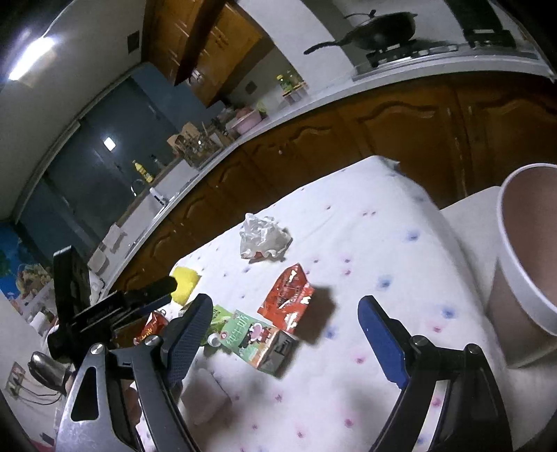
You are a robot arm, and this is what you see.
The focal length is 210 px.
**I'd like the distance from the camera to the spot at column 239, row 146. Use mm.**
1417

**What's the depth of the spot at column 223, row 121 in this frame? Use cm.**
166.5

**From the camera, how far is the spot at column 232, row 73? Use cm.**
119.4

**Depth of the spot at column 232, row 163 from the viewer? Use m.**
1.417

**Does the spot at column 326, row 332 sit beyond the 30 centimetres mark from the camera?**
No

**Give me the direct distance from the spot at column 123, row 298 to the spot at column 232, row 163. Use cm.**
141.6

